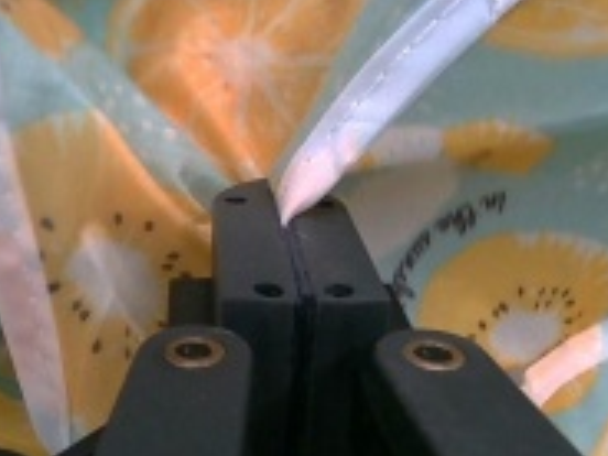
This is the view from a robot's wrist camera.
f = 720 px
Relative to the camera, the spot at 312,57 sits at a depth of 0.131 m.
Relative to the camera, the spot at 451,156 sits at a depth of 0.115 m.
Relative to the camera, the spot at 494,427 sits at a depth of 0.065 m.
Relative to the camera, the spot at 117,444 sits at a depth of 0.059 m.
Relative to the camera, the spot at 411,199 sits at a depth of 0.118 m.
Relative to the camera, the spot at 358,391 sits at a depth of 0.080 m.
